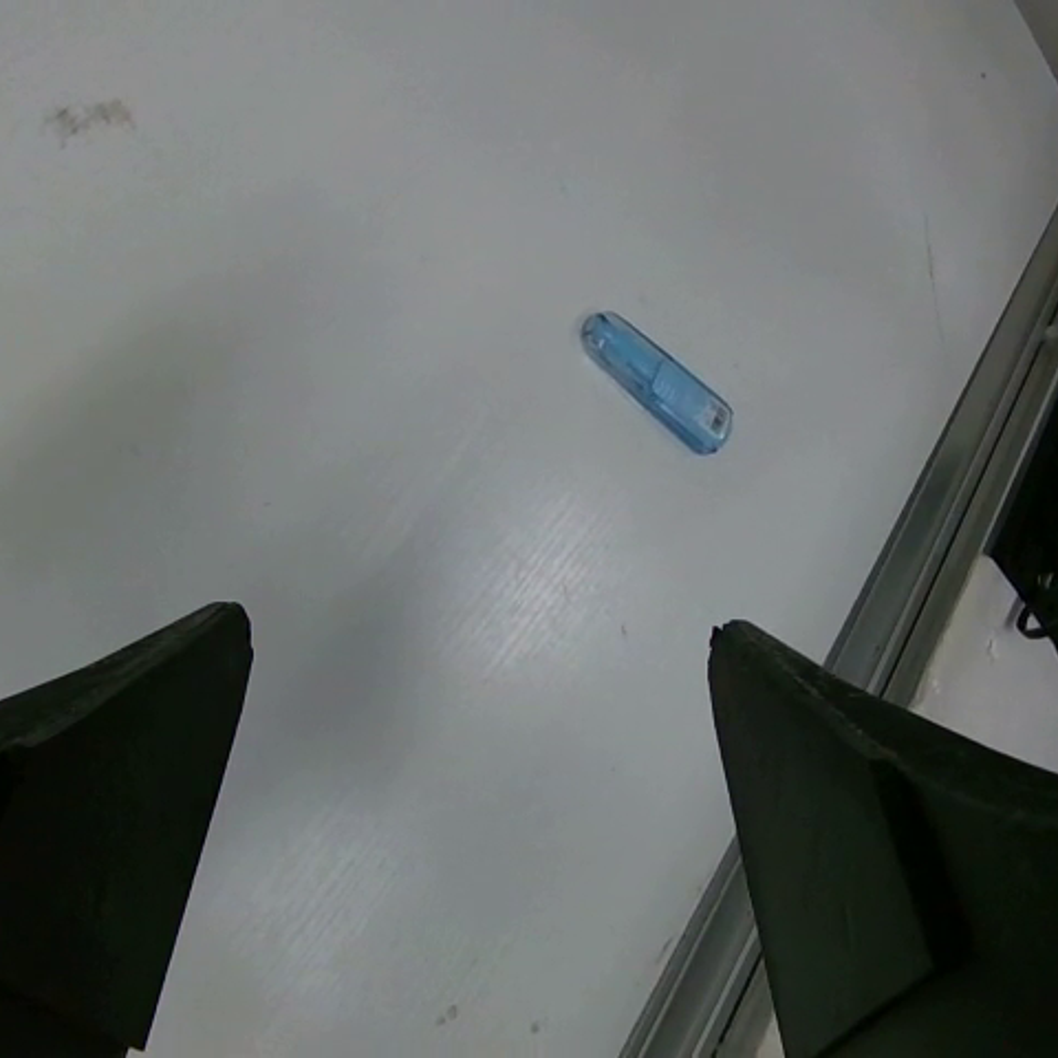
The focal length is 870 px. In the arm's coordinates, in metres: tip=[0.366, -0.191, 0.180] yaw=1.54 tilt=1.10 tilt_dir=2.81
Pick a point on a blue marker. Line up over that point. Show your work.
Blue marker: pixel (655, 386)
Spot straight below the gripper: (245, 642)
Gap right in the image ~ 0.169 m
Gap up in the image ~ 0.113 m
Image right, in the arm's axes = (cos(yaw), sin(yaw)) = (cos(1.54), sin(1.54)) = (0.031, 1.000)
Image up, in the arm's axes = (-sin(yaw), cos(yaw)) = (-1.000, 0.031)
Move = gap right * image right + gap up * image up = 0.169 * (0.031, 1.000) + 0.113 * (-1.000, 0.031) = (-0.108, 0.173) m
Target = tip + move = (0.366, -0.191) + (-0.108, 0.173) = (0.258, -0.018) m
Distance to move = sqrt((-0.108)**2 + 0.173**2) = 0.204 m
Lined up before moving (within 0.02 m)? 0.204 >= 0.02, so no
